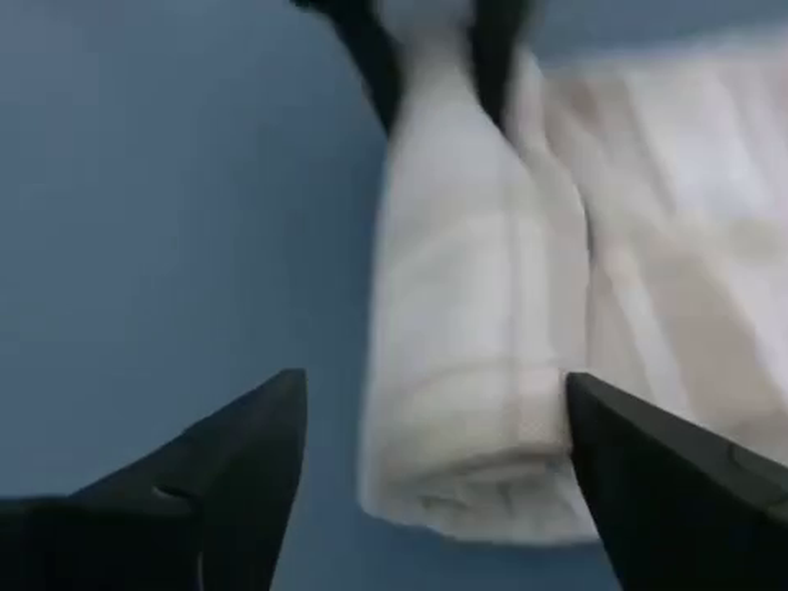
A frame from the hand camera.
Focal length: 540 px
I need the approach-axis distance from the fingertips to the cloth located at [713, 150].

roughly 0.103 metres

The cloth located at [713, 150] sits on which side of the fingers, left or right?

right

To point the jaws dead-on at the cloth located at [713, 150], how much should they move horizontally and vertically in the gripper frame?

right 0.107 metres; up 0.039 metres

